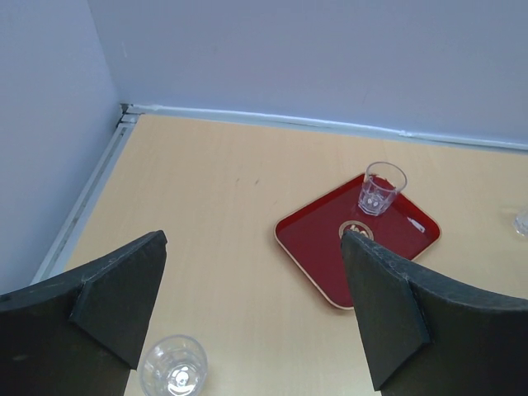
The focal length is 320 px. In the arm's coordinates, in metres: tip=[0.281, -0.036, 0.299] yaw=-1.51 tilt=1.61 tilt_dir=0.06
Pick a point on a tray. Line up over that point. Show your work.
Tray: pixel (308, 234)
Where the gripper would land: (241, 384)
Gap right in the image ≈ 0.095 m
Gap up in the image ≈ 0.208 m
Image right, in the arm's axes = (cos(yaw), sin(yaw)) = (cos(-1.51), sin(-1.51)) = (0.061, -0.998)
Image up, in the arm's axes = (-sin(yaw), cos(yaw)) = (0.998, 0.061)
Move = gap right × image right + gap up × image up = 0.095 × (0.061, -0.998) + 0.208 × (0.998, 0.061) = (0.213, -0.082) m
New position = tip + move = (0.281, -0.036) + (0.213, -0.082) = (0.494, -0.118) m
Distance to move = √(0.213² + (-0.082)²) = 0.228 m
Lined up to begin with (within 0.02 m)? 0.228 ≥ 0.02, so no
